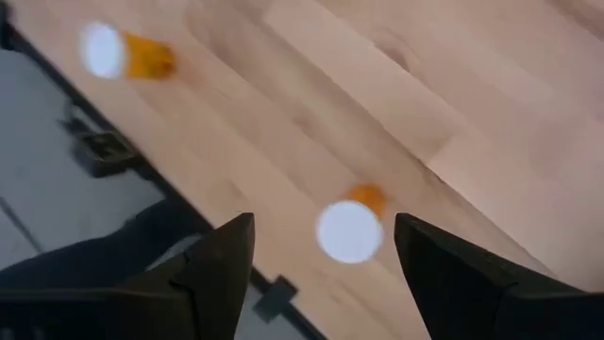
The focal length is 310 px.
For my lab report, what is the width of the white cap at column 349, row 226? Give it in inches. Digits only. 1.8
